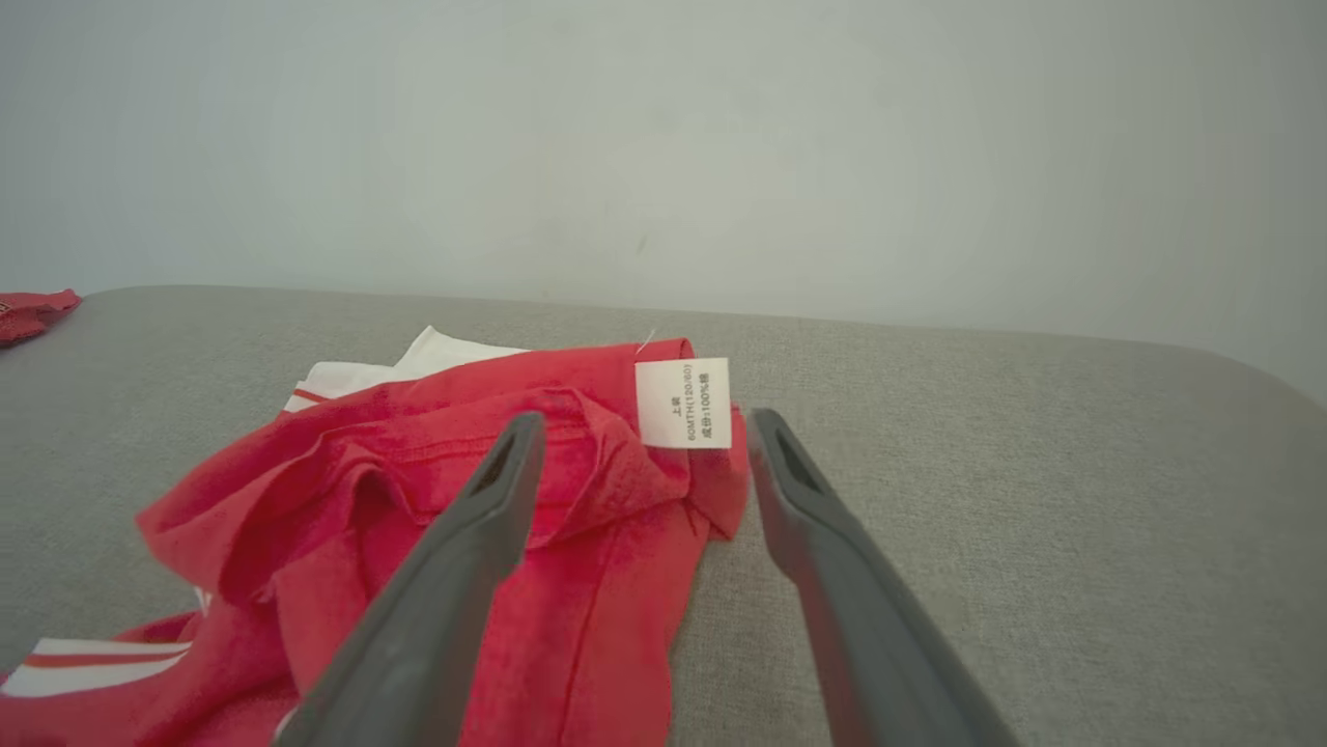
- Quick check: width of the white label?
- 0.031 metres wide.
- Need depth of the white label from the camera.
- 0.159 metres, roughly.
